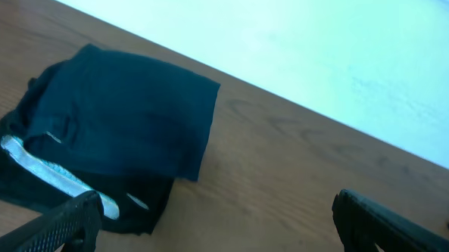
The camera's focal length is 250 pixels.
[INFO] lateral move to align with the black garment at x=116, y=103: left: 17 cm
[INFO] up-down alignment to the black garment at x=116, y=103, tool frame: down: 9 cm
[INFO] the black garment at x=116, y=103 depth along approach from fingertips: 30 cm
